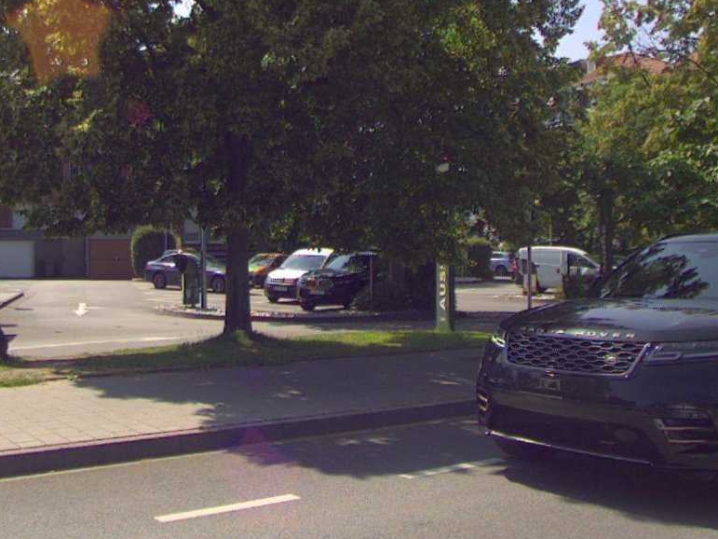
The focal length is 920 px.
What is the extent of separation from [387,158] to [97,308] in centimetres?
1198

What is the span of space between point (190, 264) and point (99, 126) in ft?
47.6

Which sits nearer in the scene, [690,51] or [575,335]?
[575,335]

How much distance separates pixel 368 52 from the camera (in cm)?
1088

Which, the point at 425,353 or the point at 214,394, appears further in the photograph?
the point at 425,353

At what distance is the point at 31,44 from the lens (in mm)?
10930

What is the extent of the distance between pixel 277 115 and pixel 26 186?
380 centimetres

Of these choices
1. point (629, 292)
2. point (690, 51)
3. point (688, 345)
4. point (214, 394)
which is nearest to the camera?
point (688, 345)

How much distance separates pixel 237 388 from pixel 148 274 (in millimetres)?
27649

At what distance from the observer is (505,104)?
43.6ft

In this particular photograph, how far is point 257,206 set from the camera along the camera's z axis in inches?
465

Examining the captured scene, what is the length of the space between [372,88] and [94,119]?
3260mm

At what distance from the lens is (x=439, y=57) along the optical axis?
12.2 metres

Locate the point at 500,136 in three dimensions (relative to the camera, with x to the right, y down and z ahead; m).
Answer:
(1.72, -1.61, 12.03)

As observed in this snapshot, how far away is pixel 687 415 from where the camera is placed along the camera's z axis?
19.7ft

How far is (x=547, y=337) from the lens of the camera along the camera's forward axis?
6549mm

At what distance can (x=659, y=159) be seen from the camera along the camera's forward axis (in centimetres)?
2163

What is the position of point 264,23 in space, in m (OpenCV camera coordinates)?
(-0.96, -2.40, 9.22)

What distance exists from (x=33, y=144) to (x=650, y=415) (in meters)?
8.40

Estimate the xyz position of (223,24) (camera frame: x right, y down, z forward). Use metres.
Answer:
(-1.52, -2.62, 10.08)

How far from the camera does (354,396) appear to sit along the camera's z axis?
28.3ft

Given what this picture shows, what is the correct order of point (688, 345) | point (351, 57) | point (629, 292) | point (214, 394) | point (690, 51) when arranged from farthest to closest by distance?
point (690, 51), point (351, 57), point (214, 394), point (629, 292), point (688, 345)
